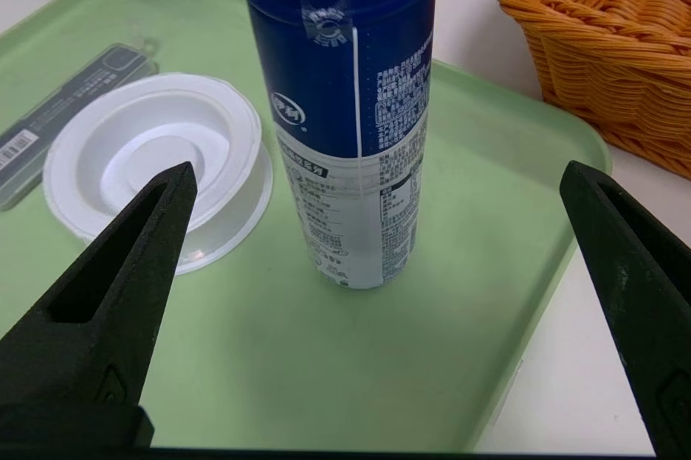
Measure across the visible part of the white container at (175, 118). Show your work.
Real size ~ 10.9 cm
Edges: (62, 131), (268, 199)
Size in pixels = sqrt((268 - 62)**2 + (199 - 131)**2) = 217 px
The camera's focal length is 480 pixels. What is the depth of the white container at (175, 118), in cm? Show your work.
Depth = focal length * real size / size in pixels = 480 * 10.9 / 217 = 24.1 cm
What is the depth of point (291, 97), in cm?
12.3
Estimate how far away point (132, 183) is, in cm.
23.9
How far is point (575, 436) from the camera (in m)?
0.184
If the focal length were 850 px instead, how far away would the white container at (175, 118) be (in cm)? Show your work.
Depth = focal length * real size / size in pixels = 850 * 10.9 / 217 = 42.7 cm
